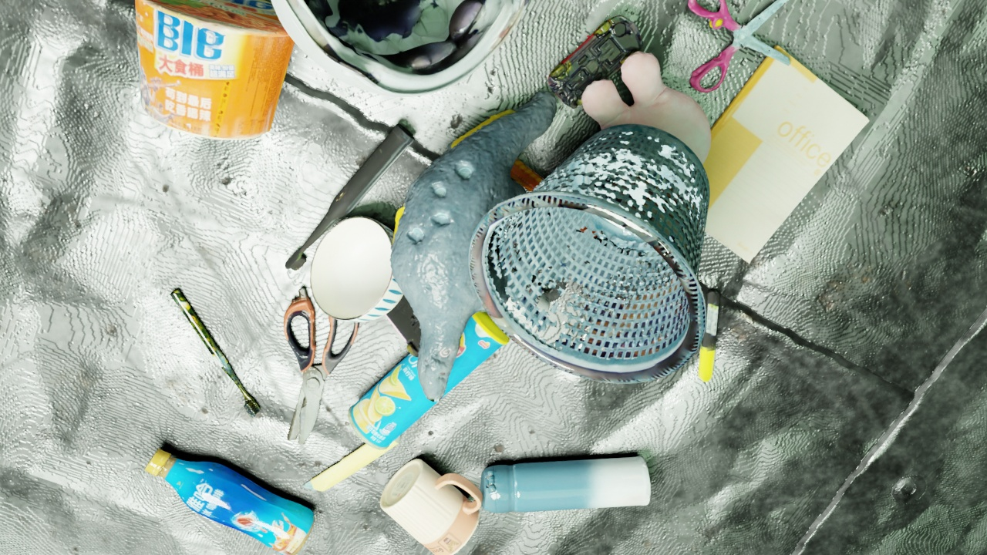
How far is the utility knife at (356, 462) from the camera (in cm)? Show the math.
Edge pixels: (317, 490), (395, 440)
Physical size across the line of sight ≈ 12.1 cm
Size in pixels = √((395 − 317)² + (490 − 440)²) = 93 px
Focal length ≈ 710 px
Depth = focal length × physical size ÷ size in pixels = 710 × 12.1 ÷ 93 = 92.4 cm
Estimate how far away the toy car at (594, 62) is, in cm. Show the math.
Edge pixels: (556, 96), (635, 24)
Physical size across the line of sight ≈ 11.3 cm
Size in pixels = √((635 − 556)² + (96 − 24)²) = 107 px
Depth = focal length × physical size ÷ size in pixels = 710 × 11.3 ÷ 107 = 75.0 cm
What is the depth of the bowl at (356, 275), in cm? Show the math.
Edge pixels: (357, 216), (357, 322)
Physical size across the line of sight ≈ 11.8 cm
Size in pixels = 322 − 216 = 106 px
Depth = focal length × physical size ÷ size in pixels = 710 × 11.8 ÷ 106 = 79.0 cm
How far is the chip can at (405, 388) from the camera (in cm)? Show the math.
Edge pixels: (359, 434), (491, 319)
Physical size across the line of sight ≈ 21.1 cm
Size in pixels = √((491 − 359)² + (434 − 319)²) = 175 px
Depth = focal length × physical size ÷ size in pixels = 710 × 21.1 ÷ 175 = 85.6 cm
